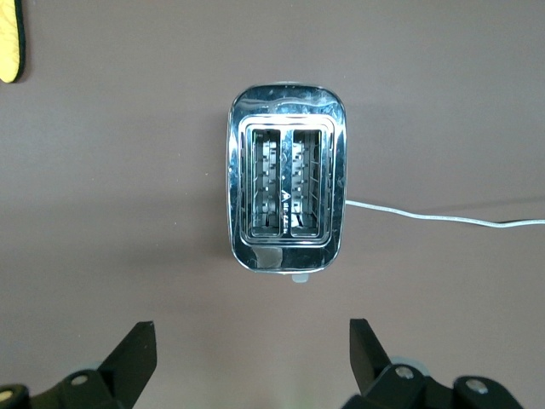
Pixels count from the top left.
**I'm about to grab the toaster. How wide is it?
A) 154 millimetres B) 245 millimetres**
A) 154 millimetres

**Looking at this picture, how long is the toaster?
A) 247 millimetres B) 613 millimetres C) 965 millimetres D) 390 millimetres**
A) 247 millimetres

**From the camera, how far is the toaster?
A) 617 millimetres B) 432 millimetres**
B) 432 millimetres

